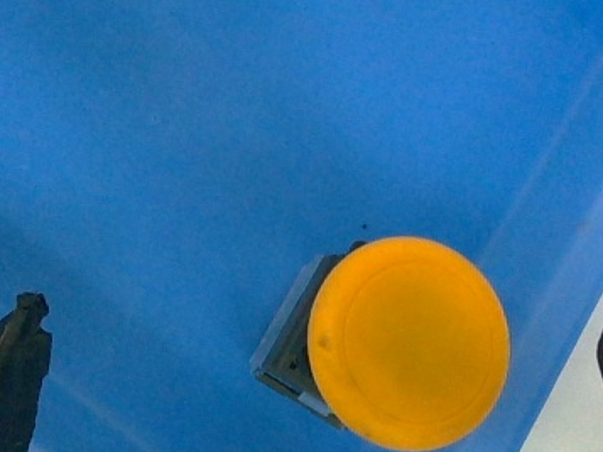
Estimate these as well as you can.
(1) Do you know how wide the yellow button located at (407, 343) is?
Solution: My estimate is 1.5 in.
